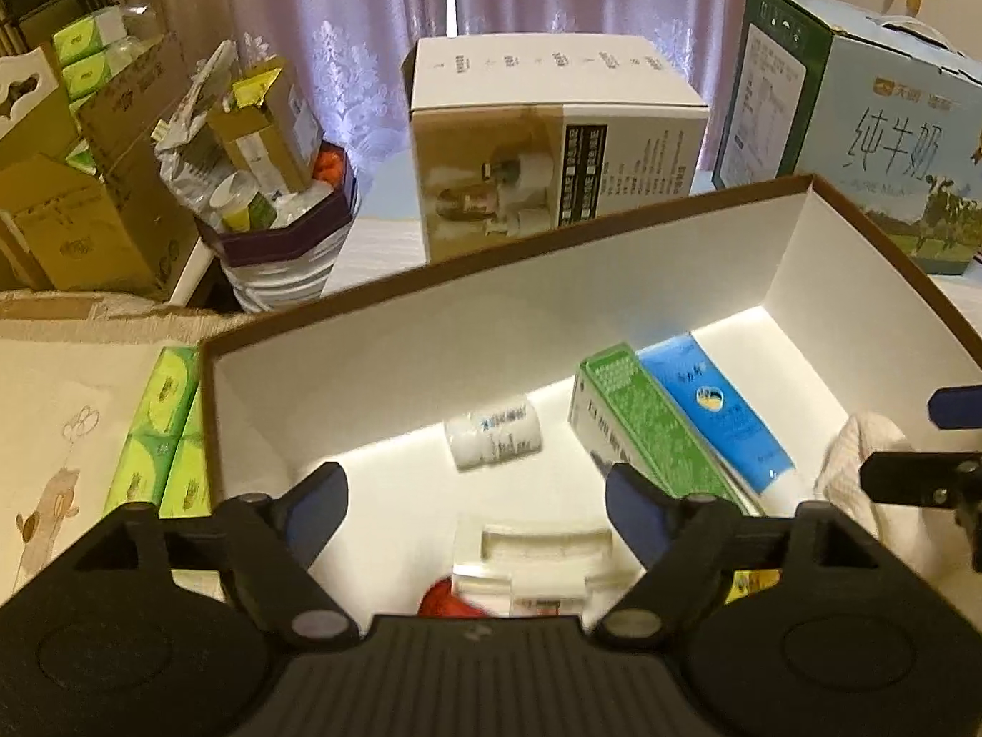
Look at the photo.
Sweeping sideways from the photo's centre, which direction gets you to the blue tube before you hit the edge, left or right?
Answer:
Right
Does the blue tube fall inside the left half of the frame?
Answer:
No
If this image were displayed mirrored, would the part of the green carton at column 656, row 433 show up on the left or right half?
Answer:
Left
